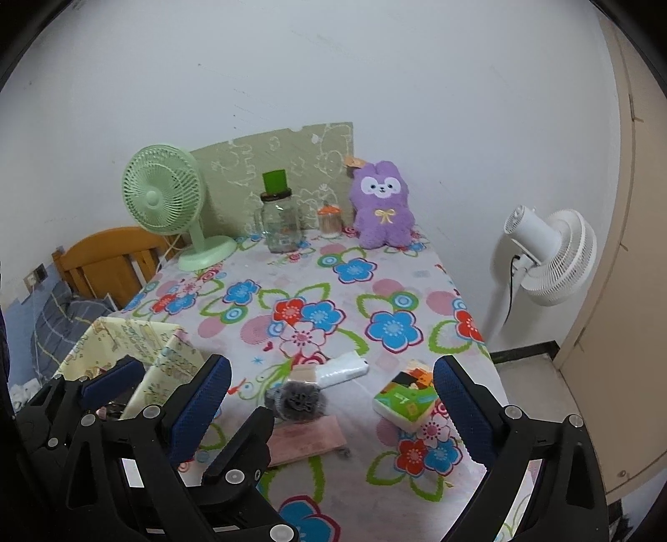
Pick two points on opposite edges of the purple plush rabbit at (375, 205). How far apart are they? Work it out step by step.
True size ≈ 11.9 cm
Opposite edges: (355, 209), (407, 201)
Size in the image = sqrt((407 - 355)^2 + (209 - 201)^2) = 53 px
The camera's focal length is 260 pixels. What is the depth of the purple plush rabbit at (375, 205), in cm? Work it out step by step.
Depth = focal length * true size / size in the image = 260 * 11.9 / 53 = 58.4 cm
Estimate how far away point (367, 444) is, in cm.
22.0
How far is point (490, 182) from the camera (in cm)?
59.1
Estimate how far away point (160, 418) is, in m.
0.062
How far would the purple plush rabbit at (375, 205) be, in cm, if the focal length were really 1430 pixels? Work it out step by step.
Depth = focal length * true size / size in the image = 1430 * 11.9 / 53 = 321.1 cm
